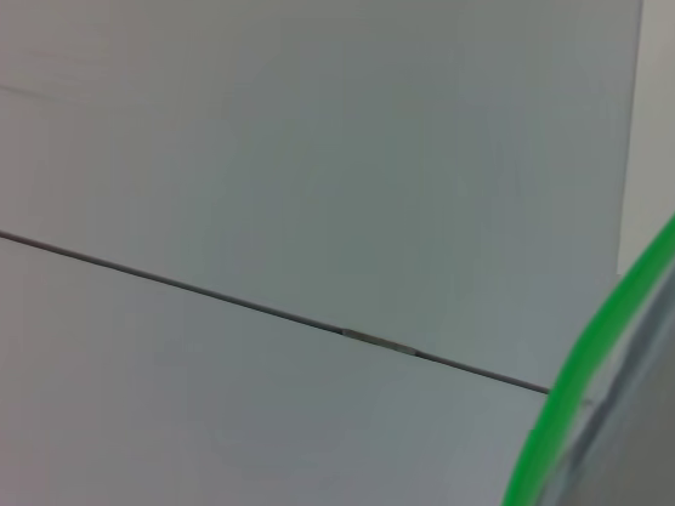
The camera is separated from the grey wall panels at (236, 146) by 0.421 m.
In this image, the depth of the spot at pixel (596, 44) is roughly 0.494 m.
The distance between the lens and the spot at pixel (485, 199) is 0.451 m.
The nearer to the camera, of the spot at pixel (261, 229) and the spot at pixel (635, 128), is the spot at pixel (261, 229).
